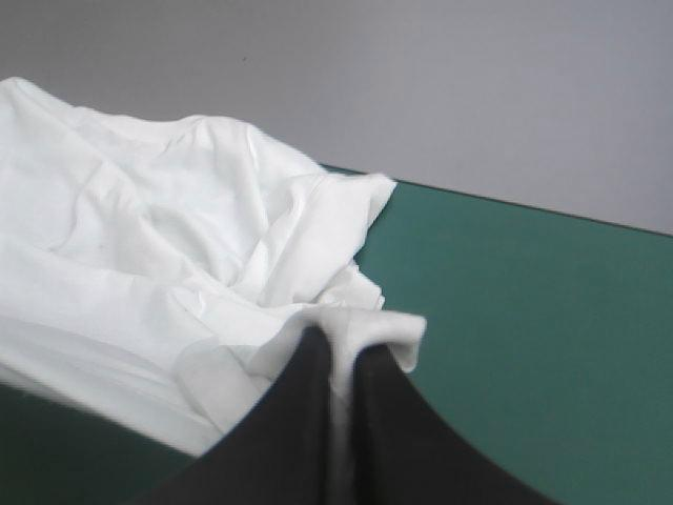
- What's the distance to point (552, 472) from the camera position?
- 33.1 cm
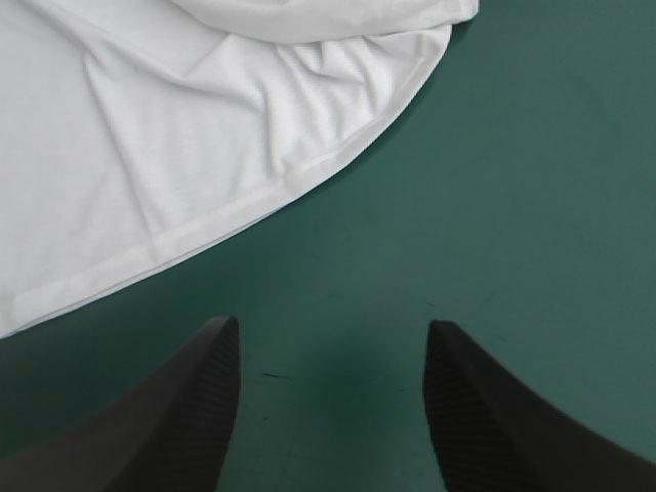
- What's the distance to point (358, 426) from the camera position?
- 30.0 cm
